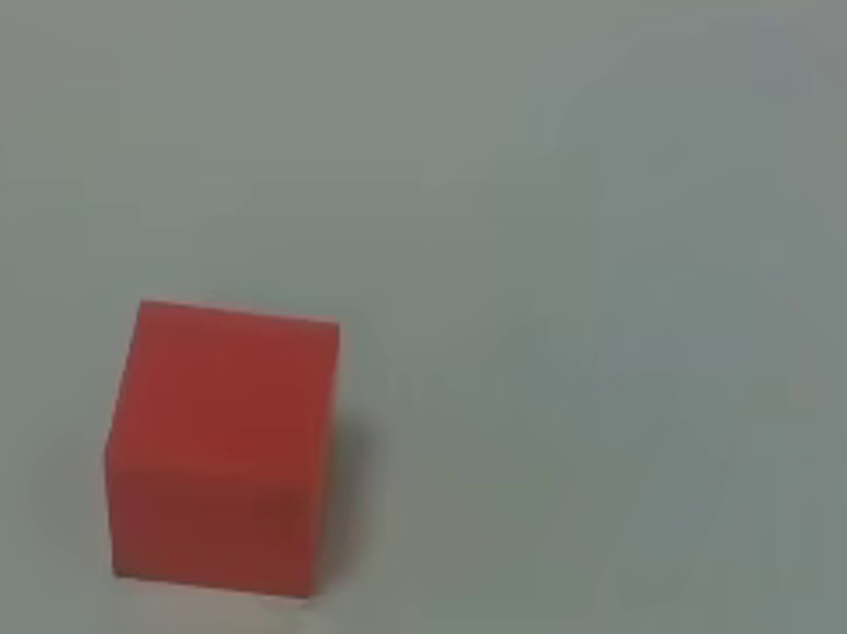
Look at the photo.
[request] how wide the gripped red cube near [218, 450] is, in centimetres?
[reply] 3.9cm.
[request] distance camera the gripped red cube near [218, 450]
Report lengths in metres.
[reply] 0.383m.
